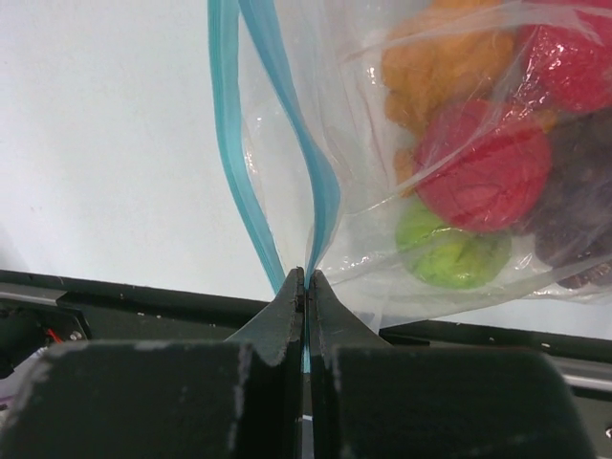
Q: Down or up: in the picture, where is the green round fruit @ (449,257) compared with the red round fruit @ (483,150)?
1. down
2. up
A: 1.
Q: The green round fruit @ (449,257) stays where it is. Does the teal zip strip @ (228,53) need to move up or down in the image to get there?
1. up
2. down
A: 2.
Q: Is the red round fruit @ (483,150) narrow enough for the robot's fingers, which open to 0.04 m?
1. No
2. Yes
A: 1.
Q: Horizontally in the photo, is the path from the teal zip strip @ (228,53) to the red round fruit @ (483,150) to the right or to the left?
1. left
2. right
A: 2.
Q: Someone wants to drag the teal zip strip @ (228,53) to the green round fruit @ (449,257). Do they drag it right or left in the picture?
1. right
2. left
A: 1.
